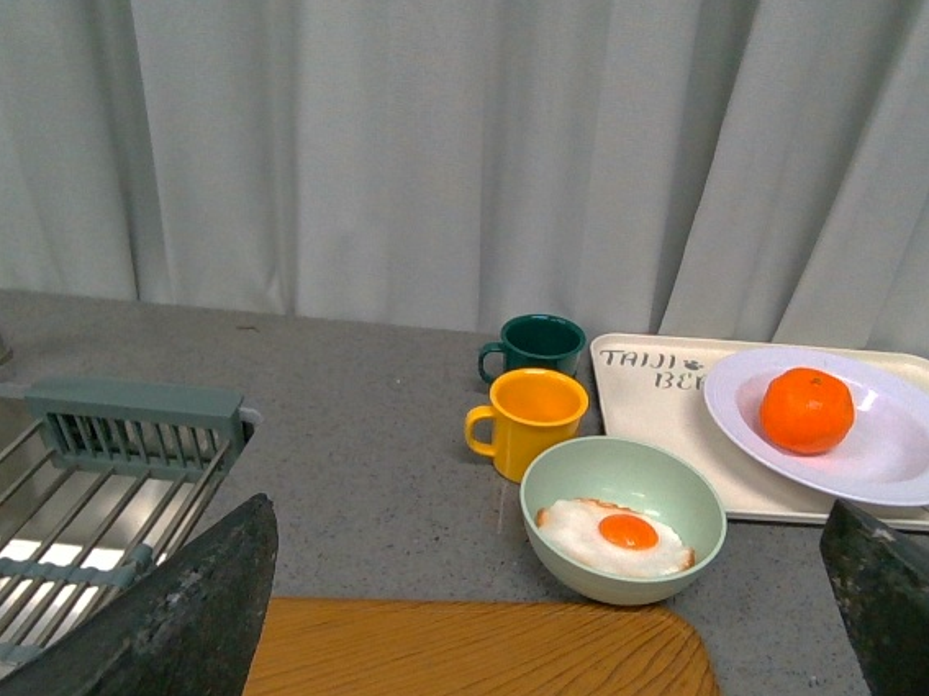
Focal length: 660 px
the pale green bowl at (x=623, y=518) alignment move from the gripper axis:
89 mm right and 238 mm down
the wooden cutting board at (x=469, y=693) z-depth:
360 mm
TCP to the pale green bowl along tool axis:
281 mm
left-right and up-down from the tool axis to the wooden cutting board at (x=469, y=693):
18 mm left and 254 mm down
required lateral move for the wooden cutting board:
left
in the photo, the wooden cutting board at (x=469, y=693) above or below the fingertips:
below
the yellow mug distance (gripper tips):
388 mm
